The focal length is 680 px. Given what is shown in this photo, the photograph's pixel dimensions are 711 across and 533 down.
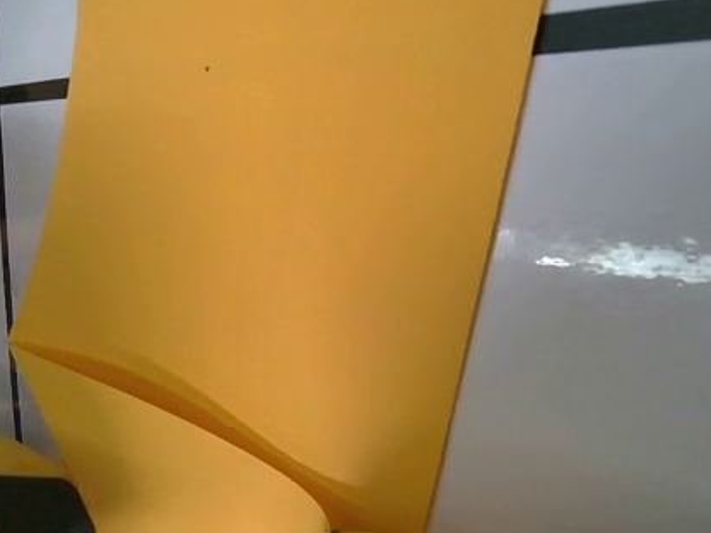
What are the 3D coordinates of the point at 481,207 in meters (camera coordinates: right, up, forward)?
(0.014, 0.007, 0.079)

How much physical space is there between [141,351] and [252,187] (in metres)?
0.044

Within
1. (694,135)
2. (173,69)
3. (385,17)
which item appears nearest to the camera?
(694,135)

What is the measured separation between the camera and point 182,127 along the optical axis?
0.368 feet

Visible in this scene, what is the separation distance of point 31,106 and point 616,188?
0.126m

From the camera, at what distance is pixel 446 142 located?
0.081 meters

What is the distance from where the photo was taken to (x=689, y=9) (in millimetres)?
64

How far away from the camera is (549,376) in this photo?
7.5cm

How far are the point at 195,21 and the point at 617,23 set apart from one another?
0.216 ft

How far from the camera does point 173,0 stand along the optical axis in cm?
11.1

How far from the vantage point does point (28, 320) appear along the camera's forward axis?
0.156 metres

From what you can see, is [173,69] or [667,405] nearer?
[667,405]

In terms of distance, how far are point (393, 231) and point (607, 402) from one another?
0.107 feet

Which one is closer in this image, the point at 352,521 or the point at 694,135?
the point at 694,135

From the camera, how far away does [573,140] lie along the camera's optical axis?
7.2 centimetres

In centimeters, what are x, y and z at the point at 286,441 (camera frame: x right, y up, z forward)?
(-1.1, -2.7, 10.2)

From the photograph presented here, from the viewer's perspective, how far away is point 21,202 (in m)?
0.153
